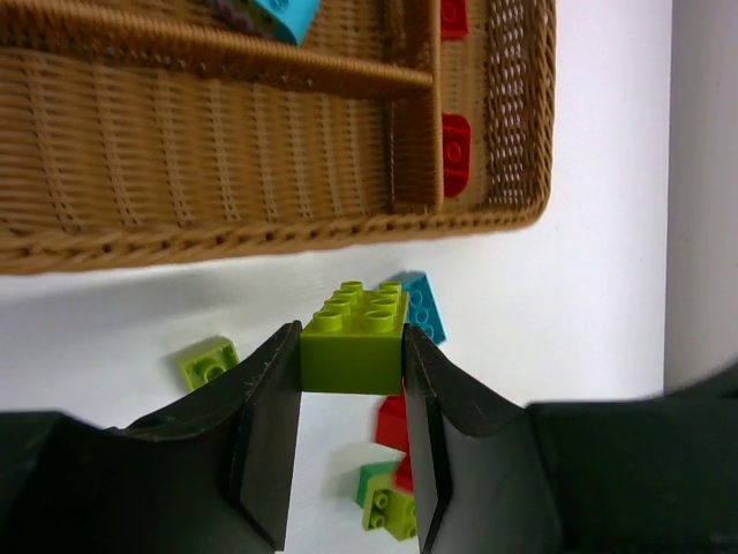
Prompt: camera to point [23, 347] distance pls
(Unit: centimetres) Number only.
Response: 22.9

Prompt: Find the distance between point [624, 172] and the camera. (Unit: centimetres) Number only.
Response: 56.6

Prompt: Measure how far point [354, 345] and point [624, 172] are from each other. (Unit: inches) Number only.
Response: 22.1

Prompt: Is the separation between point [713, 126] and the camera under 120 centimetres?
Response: yes

